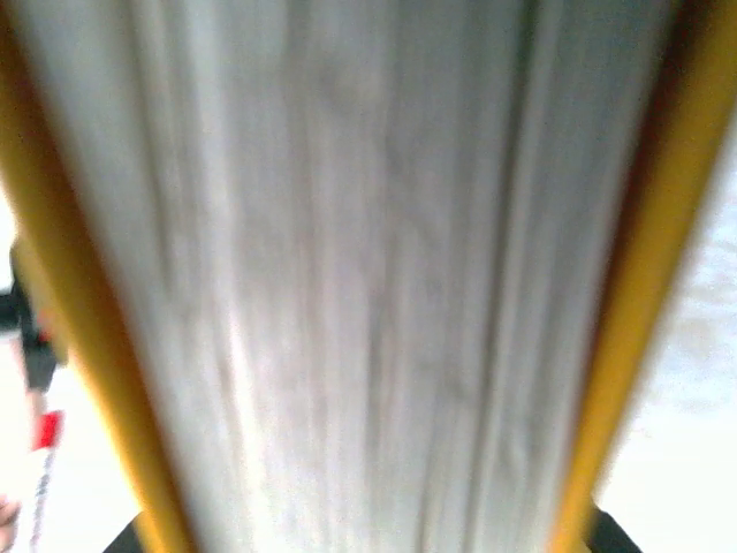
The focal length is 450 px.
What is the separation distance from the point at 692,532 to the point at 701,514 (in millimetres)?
12

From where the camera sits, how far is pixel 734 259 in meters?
0.299

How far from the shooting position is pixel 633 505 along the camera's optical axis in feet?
0.890

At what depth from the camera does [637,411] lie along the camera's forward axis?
0.289 meters

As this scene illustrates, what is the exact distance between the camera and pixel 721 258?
301mm

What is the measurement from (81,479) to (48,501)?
0.044m

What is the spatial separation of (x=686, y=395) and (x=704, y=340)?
0.038 m

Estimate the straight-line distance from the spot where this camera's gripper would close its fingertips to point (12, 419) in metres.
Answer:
0.594

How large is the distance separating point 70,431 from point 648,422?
539 millimetres

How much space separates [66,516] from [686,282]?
57.9 cm

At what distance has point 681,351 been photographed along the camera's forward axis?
0.291 m

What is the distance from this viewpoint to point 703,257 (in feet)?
1.004

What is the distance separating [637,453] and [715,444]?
0.139 feet

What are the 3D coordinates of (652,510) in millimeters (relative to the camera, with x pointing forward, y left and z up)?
(267, -169, -137)

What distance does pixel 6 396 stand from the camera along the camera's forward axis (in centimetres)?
51.9

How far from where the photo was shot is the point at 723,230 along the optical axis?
307 mm

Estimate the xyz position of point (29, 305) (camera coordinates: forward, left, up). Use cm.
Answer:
(19.8, 15.0, -1.1)

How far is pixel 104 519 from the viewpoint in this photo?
0.422 metres

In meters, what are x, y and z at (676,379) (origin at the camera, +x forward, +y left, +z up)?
(0.287, -0.197, -0.063)
